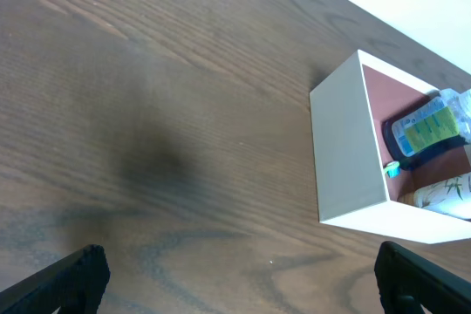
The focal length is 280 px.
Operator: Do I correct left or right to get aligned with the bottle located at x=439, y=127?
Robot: right
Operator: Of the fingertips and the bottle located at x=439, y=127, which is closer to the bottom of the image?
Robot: the fingertips
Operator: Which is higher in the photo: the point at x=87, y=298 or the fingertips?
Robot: the fingertips
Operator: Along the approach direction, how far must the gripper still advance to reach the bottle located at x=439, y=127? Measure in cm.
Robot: 26.9 cm
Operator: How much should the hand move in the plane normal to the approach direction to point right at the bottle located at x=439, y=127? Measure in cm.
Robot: 26.2 cm to the right, 5.2 cm down
